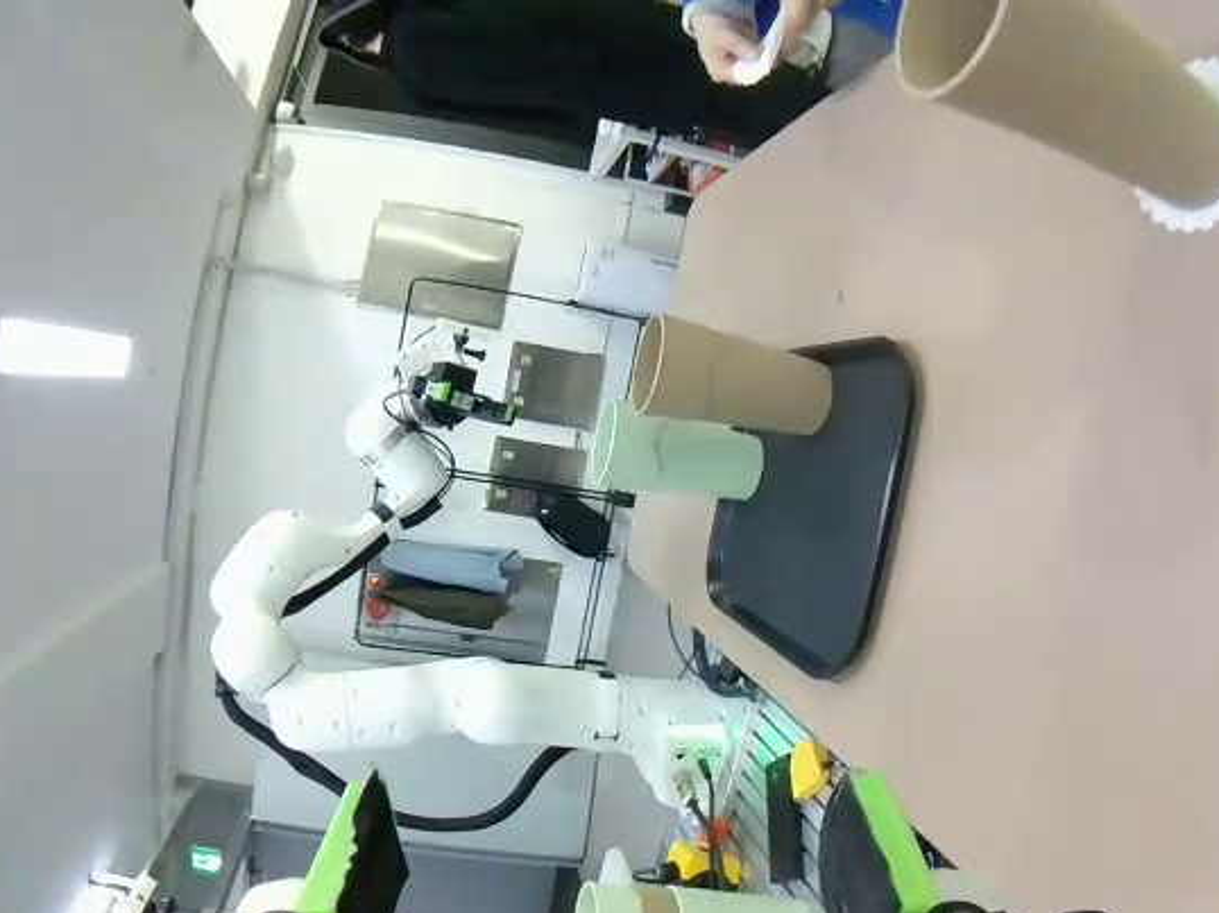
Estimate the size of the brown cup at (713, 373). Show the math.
Physical span ≈ 16.7 cm
Edge pixels: (638, 362), (830, 392)
Apparent span = sqrt((830 - 638)^2 + (392 - 362)^2) = 194 px
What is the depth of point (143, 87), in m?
2.578
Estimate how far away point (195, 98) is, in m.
3.071
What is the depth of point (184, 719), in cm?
430.3
